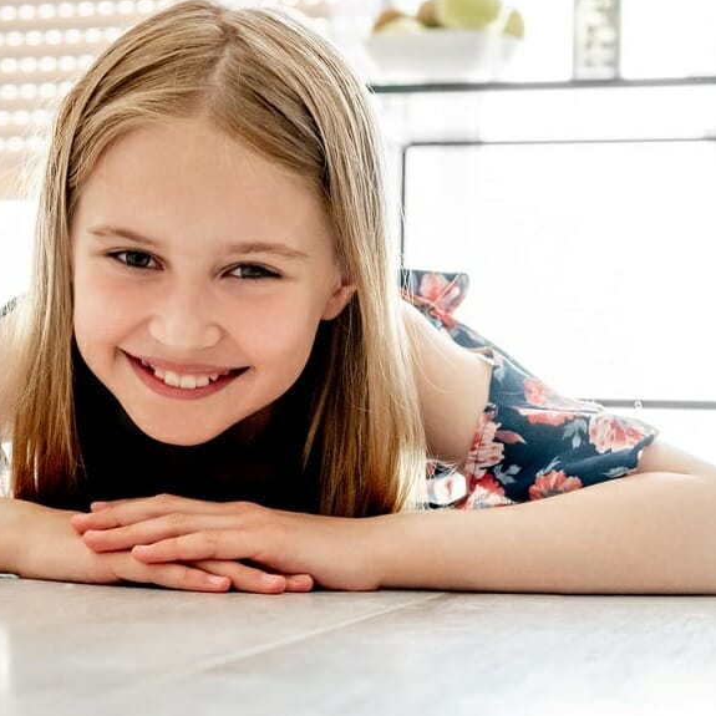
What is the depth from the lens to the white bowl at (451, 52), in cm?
224.4
